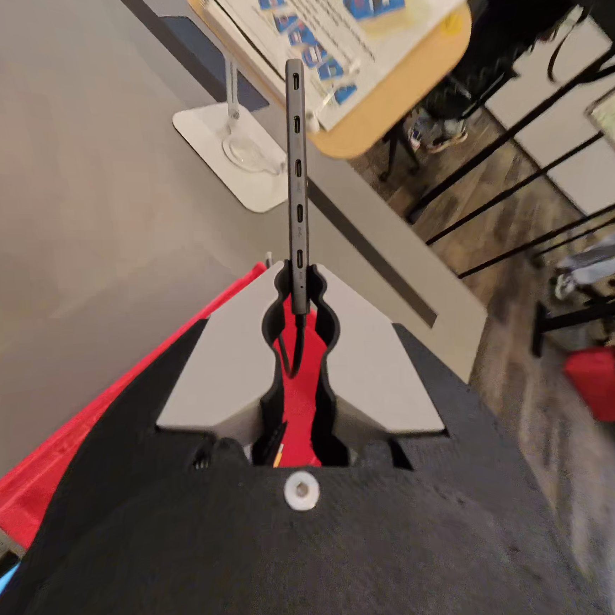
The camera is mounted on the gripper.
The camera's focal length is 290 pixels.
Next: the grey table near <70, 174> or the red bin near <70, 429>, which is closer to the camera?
red bin
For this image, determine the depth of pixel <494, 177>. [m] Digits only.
2.937
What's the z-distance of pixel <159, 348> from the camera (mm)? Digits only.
255
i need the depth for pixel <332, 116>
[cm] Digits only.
36.3
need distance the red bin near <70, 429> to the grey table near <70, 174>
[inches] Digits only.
13.2
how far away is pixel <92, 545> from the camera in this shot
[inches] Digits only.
1.7
